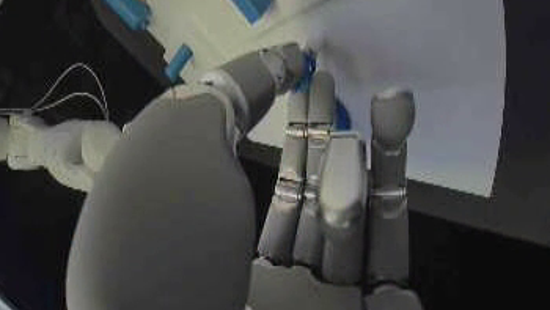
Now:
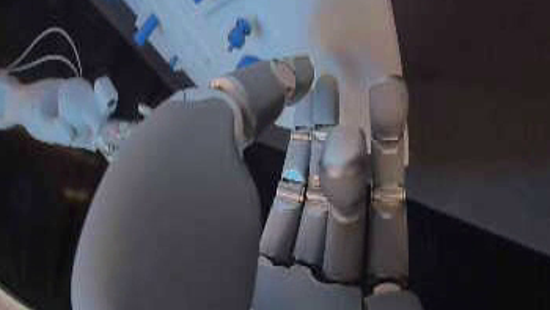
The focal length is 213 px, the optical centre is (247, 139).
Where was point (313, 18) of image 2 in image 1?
[407, 34]
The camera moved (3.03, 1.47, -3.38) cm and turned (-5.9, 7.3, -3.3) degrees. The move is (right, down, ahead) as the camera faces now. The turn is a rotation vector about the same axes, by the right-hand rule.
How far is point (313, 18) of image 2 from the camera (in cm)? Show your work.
Match in image 1: (407, 34)
Lens distortion: too large to triangulate
Depth by eye ≈ 12.3 cm
